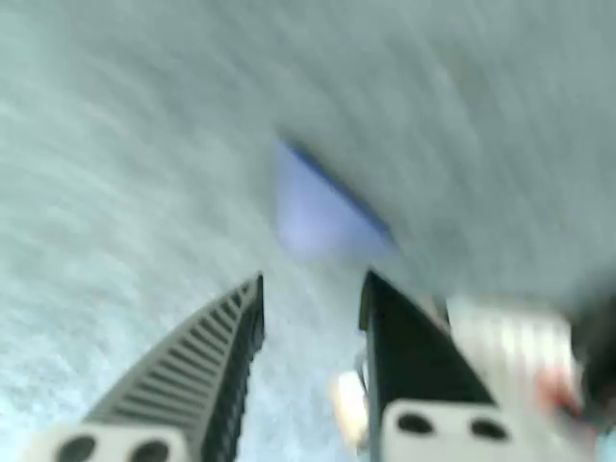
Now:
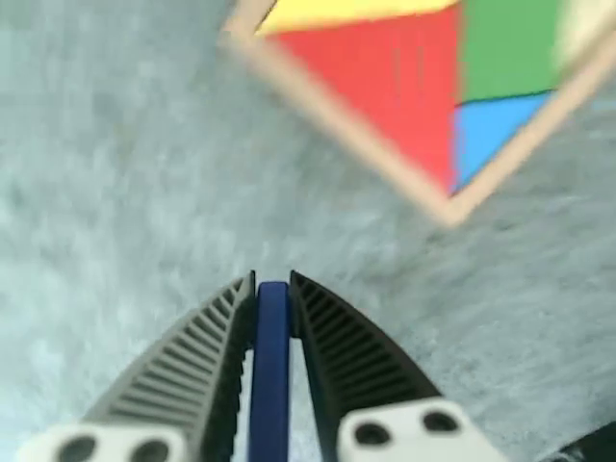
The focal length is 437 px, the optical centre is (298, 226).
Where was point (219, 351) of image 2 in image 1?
on the gripper
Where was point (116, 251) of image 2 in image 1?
[40, 44]
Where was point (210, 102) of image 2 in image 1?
out of view
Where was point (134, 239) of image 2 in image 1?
[59, 19]
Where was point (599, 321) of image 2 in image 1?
out of view
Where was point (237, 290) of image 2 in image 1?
on the gripper
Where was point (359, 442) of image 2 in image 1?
on the gripper
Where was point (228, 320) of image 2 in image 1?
on the gripper
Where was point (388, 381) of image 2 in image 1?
on the gripper
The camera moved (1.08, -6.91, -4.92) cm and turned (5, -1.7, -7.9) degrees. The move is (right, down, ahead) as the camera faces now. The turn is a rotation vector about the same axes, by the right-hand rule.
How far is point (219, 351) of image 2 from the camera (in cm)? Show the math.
Same point in image 1: it moves with the camera, so can't triangulate
Depth by eye ≈ 9.6 cm
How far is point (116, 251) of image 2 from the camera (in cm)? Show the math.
Same point in image 1: (40, 44)
Lens distortion: small
Without the rotation = (40, 44) rotated by (-5, 1.7, 7.9) degrees = (89, 59)
Disparity in y = 59 - 251 = -192 px
Pixels from centre = 59 - 226 = -167 px
Depth = (focal length × move down - pixels from centre × move ahead) / disparity = (437 × (-6.91) - (-167) × (-4.92)) / (-192) = (-3019.67 - 821.64) / (-192) = -3841.31 / (-192) = 20.0 cm
